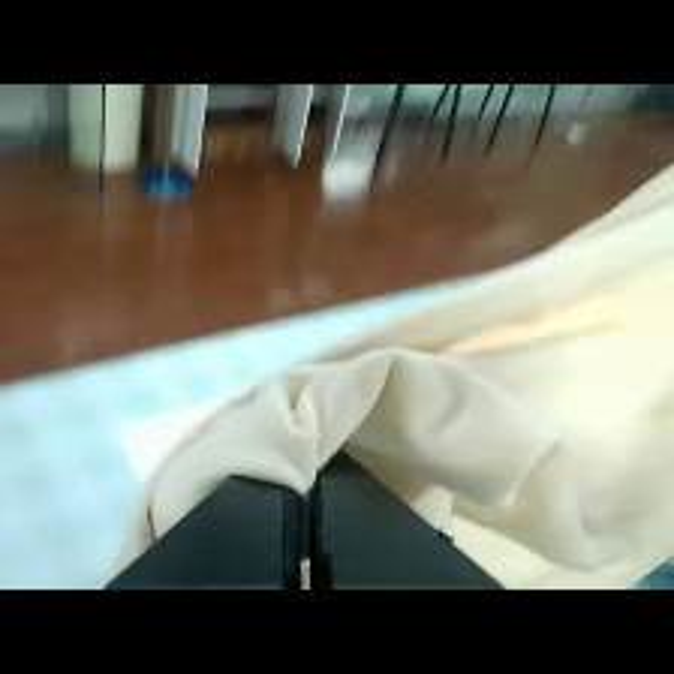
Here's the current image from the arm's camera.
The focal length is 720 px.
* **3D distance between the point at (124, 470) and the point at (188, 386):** 0.16 meters
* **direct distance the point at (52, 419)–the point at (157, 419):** 0.12 meters
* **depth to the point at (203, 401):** 0.92 meters
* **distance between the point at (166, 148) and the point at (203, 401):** 1.94 meters
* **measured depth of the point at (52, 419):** 0.85 meters
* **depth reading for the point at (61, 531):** 0.73 meters
